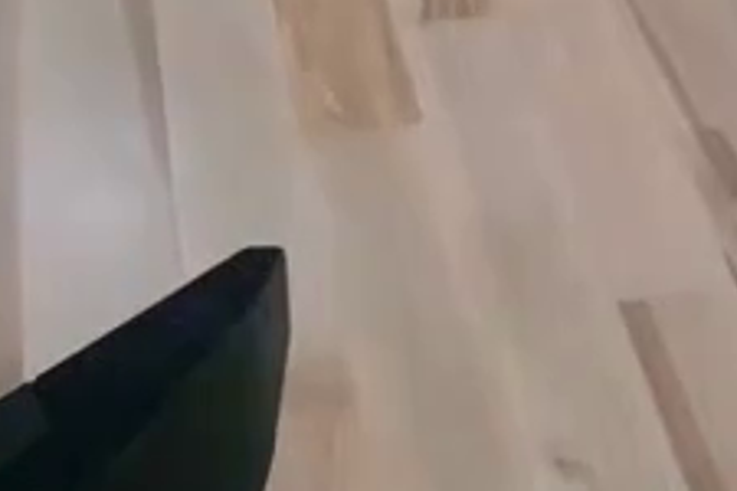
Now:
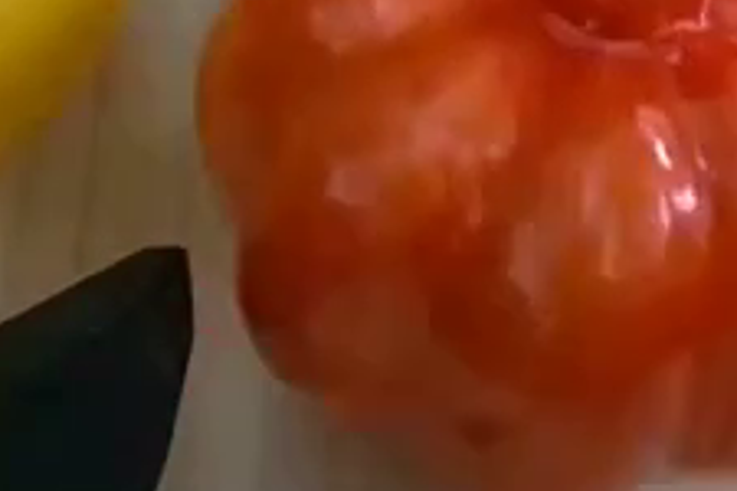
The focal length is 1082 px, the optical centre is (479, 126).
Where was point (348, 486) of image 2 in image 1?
out of view
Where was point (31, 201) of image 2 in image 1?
out of view
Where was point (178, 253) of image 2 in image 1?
on the gripper
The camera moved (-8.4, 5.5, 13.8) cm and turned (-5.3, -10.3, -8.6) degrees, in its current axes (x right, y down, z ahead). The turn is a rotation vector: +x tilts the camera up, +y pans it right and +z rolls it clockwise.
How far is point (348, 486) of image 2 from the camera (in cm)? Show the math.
Match in image 1: out of view, so can't triangulate
Depth by eye ≈ 13.0 cm
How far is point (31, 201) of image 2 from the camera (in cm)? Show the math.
Match in image 1: out of view, so can't triangulate
Depth by eye ≈ 14.5 cm
